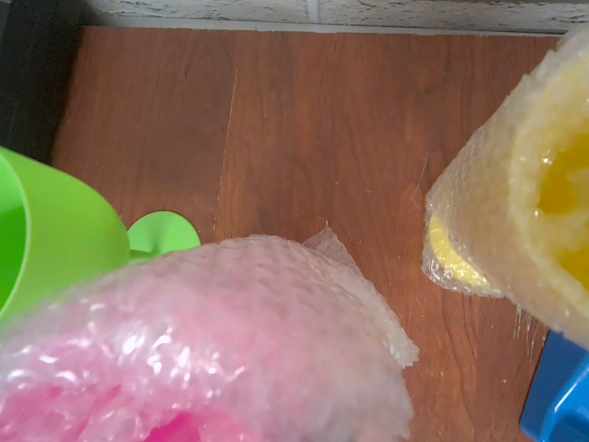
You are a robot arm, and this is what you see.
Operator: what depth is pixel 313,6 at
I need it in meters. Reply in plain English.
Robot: Roughly 0.318 m from the viewpoint.
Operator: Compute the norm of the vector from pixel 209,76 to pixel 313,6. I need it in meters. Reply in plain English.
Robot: My estimate is 0.113 m.
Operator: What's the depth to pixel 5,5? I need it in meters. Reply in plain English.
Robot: The depth is 0.283 m.
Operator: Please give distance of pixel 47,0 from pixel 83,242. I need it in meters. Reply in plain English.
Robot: Somewhere around 0.264 m.
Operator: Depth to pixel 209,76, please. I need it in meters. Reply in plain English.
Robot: Depth: 0.323 m.
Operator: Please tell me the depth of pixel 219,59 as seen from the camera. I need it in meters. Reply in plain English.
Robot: About 0.325 m from the camera.
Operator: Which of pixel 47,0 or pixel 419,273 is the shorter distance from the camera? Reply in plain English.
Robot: Pixel 419,273 is closest.
